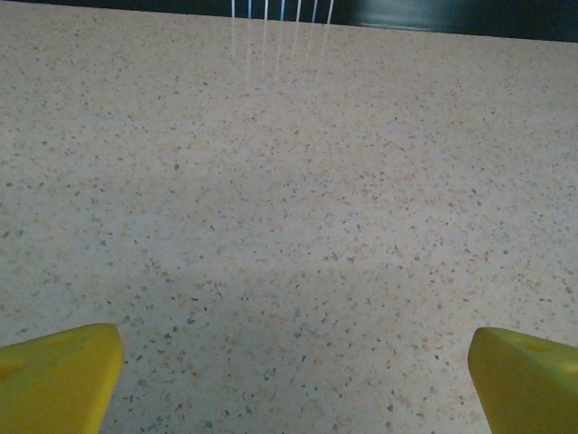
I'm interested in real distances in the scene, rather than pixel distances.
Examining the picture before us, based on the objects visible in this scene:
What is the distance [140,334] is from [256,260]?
0.069 metres

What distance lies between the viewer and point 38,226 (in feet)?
0.646

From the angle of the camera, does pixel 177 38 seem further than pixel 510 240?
Yes

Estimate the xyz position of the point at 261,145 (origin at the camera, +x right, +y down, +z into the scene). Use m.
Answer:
(-0.020, -0.053, 0.262)

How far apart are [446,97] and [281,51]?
17.0 cm

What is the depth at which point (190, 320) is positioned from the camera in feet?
0.568

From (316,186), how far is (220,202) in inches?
2.57

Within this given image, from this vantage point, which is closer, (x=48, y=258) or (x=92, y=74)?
(x=48, y=258)

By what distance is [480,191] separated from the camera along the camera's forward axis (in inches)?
10.09

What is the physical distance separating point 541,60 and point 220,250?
0.449 meters

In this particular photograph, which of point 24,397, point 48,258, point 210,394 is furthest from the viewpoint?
point 48,258

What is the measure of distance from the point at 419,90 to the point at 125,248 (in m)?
0.294

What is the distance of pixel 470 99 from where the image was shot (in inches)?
13.27

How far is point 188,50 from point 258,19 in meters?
0.109

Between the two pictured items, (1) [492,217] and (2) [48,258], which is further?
(1) [492,217]

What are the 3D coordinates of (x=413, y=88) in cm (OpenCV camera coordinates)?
(12.0, -12.4, 33.9)

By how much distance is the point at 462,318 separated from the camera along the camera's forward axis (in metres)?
0.190

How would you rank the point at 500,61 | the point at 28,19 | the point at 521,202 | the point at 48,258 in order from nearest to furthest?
the point at 48,258
the point at 521,202
the point at 28,19
the point at 500,61

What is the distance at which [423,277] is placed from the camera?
0.668 feet

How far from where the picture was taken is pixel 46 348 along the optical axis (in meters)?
0.075

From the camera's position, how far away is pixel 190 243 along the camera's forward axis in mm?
201

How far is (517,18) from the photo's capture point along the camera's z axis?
432 mm

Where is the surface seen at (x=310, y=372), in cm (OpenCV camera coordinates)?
(1.0, 7.3, 16.3)
